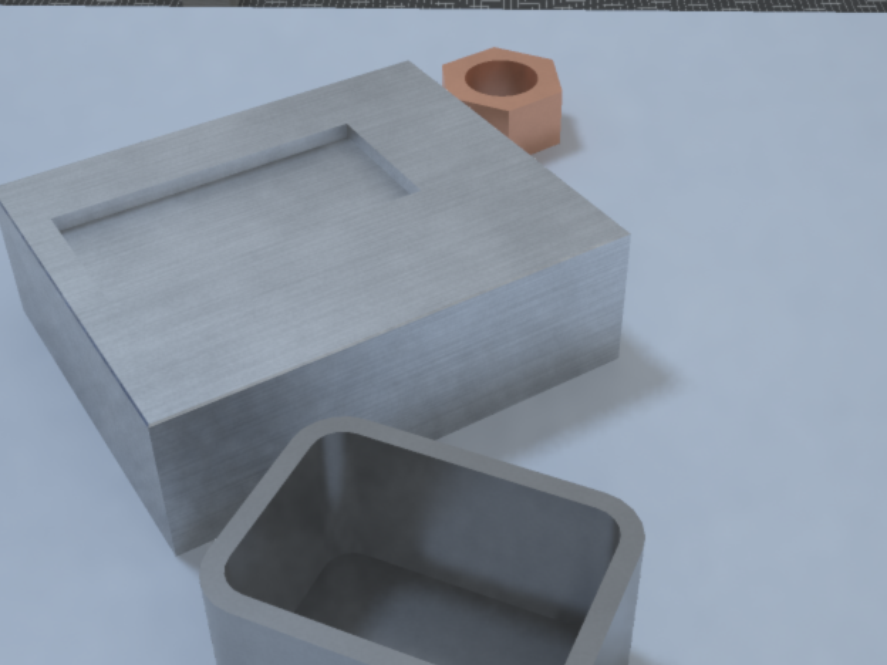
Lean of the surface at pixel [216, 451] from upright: 0°
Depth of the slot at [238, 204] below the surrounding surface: 5 mm
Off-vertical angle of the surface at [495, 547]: 0°
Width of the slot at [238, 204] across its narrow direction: 41 mm
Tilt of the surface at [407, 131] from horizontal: 0°
